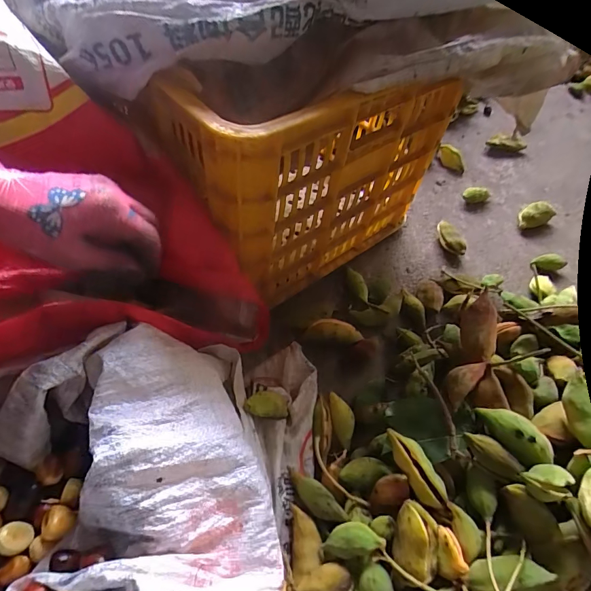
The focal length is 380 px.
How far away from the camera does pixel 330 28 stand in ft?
1.150

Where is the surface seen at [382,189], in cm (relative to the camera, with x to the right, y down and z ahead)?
(12.5, -15.3, 54.5)

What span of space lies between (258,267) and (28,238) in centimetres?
25.3

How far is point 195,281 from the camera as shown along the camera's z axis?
16.70 inches

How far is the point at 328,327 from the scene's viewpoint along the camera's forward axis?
0.544 meters

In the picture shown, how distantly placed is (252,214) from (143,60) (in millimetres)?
162

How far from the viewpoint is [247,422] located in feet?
1.351

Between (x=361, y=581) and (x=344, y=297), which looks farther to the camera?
(x=344, y=297)

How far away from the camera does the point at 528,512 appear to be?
0.330 m

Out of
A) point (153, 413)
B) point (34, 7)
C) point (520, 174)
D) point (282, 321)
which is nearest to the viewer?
point (153, 413)

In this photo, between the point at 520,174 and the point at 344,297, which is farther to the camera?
the point at 520,174

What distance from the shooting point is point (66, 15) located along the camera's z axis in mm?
349

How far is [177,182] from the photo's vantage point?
40.1 centimetres

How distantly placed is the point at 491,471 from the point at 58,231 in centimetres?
43.3

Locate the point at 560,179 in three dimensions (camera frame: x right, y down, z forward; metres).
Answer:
(0.564, -0.246, 0.807)

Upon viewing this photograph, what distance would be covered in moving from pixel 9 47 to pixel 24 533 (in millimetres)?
410

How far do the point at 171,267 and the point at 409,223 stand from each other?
462 mm

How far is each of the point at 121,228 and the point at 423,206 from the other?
1.993 feet

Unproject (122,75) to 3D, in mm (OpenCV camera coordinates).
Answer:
(-157, -200, 345)

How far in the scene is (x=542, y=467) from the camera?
331 millimetres

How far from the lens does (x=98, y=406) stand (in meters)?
0.311

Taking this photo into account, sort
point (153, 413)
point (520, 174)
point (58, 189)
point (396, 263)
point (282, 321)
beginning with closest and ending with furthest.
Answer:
point (58, 189), point (153, 413), point (282, 321), point (396, 263), point (520, 174)

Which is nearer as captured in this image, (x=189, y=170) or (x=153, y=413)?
(x=153, y=413)
